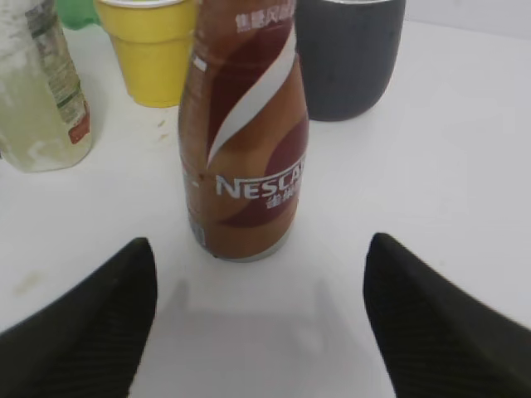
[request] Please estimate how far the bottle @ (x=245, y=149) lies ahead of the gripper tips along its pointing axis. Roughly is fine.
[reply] Around 0.04 m to go.
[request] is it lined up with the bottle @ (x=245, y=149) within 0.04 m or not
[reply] Yes
